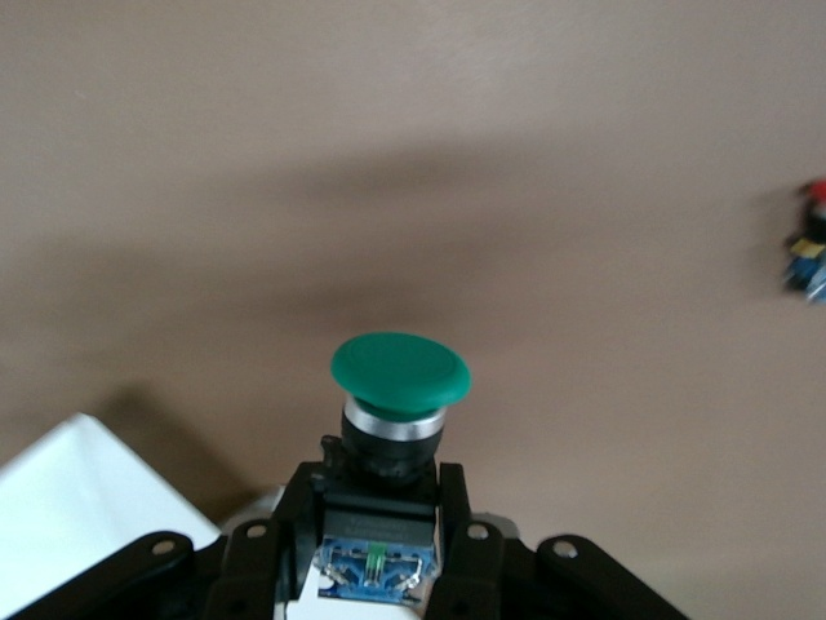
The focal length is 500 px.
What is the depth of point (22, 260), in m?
0.373
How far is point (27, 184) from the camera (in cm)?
35.1
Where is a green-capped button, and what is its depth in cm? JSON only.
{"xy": [405, 375], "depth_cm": 13.6}
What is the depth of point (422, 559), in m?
0.148
